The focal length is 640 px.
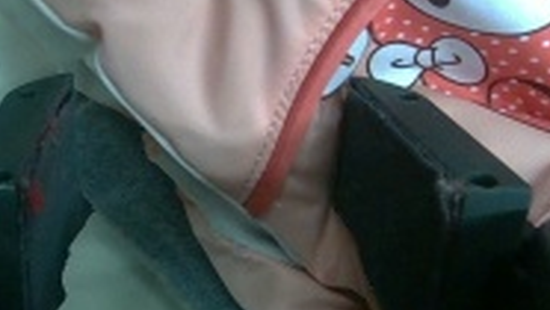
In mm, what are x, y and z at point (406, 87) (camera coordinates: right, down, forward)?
(17, -9, 92)

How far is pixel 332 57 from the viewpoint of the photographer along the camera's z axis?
89 millimetres

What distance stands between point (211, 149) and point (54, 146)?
0.022 metres

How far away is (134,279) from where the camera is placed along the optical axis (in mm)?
159

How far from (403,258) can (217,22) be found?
0.039 meters

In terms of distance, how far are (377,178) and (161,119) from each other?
3.0 centimetres

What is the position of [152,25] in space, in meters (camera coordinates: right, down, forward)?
(-0.017, -0.018, 0.089)

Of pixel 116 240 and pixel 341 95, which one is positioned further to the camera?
pixel 116 240

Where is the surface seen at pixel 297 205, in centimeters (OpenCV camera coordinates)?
(0.3, 0.7, 9.4)

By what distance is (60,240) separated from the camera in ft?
0.282

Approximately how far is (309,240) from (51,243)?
0.121ft

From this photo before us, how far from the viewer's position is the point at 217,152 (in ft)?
0.301

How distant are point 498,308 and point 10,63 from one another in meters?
0.132

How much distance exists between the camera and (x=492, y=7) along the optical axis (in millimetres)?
92

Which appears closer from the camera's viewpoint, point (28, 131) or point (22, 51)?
point (28, 131)

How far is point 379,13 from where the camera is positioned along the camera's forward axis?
0.093 metres

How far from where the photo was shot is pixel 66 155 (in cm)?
9.1

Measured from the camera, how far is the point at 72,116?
0.313 feet

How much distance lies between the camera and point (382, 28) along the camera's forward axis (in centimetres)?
9.1

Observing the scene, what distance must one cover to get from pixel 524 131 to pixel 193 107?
0.153 feet
